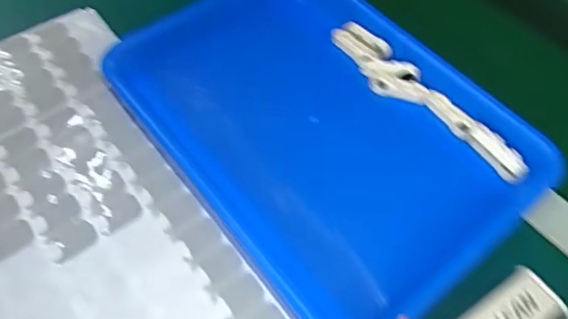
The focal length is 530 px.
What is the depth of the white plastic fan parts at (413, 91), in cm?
48.5
